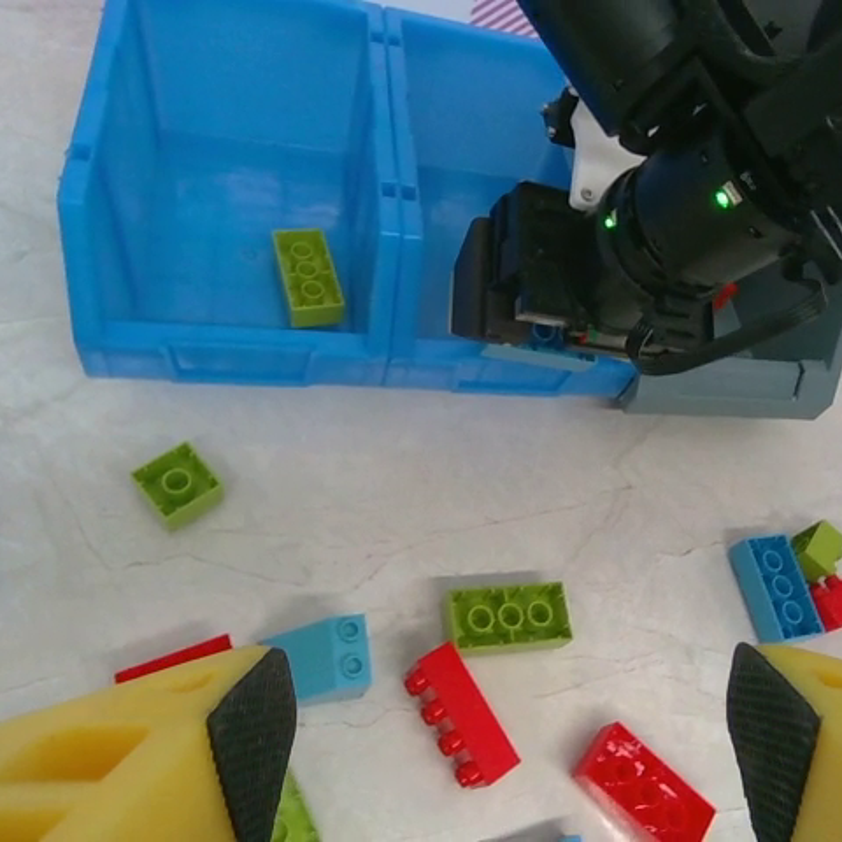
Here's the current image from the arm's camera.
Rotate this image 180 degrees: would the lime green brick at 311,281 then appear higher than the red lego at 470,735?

no

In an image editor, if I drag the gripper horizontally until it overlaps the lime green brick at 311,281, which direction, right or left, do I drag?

left

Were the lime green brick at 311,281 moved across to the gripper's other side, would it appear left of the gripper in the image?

no

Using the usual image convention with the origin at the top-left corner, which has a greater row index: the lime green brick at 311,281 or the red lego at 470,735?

the red lego

